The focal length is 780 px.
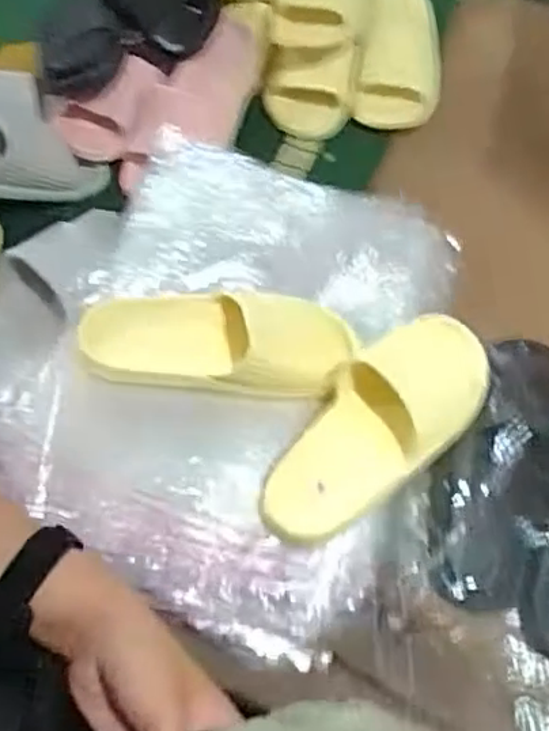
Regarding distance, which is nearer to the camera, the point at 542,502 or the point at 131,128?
the point at 542,502

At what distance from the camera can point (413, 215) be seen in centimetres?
78.9

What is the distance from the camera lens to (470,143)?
46.94 inches

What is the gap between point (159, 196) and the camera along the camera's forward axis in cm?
77.7

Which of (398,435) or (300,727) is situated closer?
(300,727)

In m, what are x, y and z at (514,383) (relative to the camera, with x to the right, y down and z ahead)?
(0.231, 0.018, 0.740)

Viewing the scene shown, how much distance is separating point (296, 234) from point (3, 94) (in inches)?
15.54

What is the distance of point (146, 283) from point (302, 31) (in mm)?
359

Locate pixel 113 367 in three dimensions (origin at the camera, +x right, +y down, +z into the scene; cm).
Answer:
(-14.4, 0.1, 70.5)

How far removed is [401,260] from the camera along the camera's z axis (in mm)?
795

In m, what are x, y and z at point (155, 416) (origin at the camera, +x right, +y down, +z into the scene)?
(-0.105, 0.044, 0.696)

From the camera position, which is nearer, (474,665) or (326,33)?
(474,665)

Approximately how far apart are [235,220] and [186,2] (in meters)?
0.300

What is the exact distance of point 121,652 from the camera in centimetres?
44.1

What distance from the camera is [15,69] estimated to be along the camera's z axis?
2.986 ft

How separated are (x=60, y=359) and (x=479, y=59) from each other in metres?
0.750

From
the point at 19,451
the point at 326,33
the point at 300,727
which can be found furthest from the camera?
the point at 326,33

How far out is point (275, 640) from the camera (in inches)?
25.98

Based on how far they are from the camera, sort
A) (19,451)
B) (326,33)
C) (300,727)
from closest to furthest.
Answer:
(300,727), (19,451), (326,33)

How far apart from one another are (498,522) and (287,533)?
0.591 feet

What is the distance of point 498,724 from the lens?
650 millimetres

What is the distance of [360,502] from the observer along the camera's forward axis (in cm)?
66.8

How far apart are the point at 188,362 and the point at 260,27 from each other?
453 millimetres
